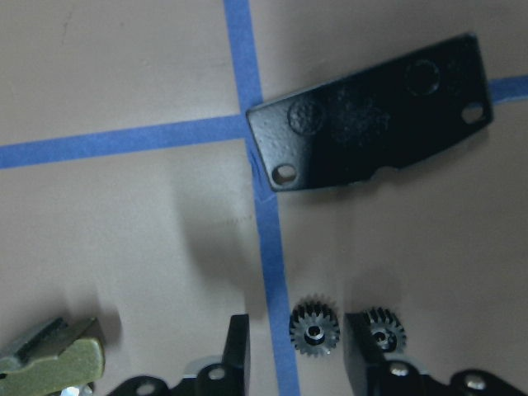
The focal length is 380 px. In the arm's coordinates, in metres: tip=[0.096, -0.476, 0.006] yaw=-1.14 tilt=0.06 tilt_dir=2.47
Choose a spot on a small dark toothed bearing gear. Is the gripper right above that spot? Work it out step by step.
Small dark toothed bearing gear: pixel (314, 325)
Spot straight below the gripper: (295, 326)
Error right in the picture ≈ 0.009 m
Error up in the picture ≈ 0.000 m
Picture right, in the arm's axes = (cos(yaw), sin(yaw)) = (cos(-1.14), sin(-1.14)) = (0.418, -0.909)
Picture up, in the arm's axes = (-sin(yaw), cos(yaw)) = (0.909, 0.418)
Move = error right × picture right + error up × picture up = 0.009 × (0.418, -0.909) + 0.000 × (0.909, 0.418) = (0.004, -0.008) m
New position = tip + move = (0.096, -0.476) + (0.004, -0.008) = (0.100, -0.484) m
Distance to move = √(0.004² + (-0.008)²) = 0.009 m
Lined up (within 0.02 m)? 0.009 < 0.02, so yes
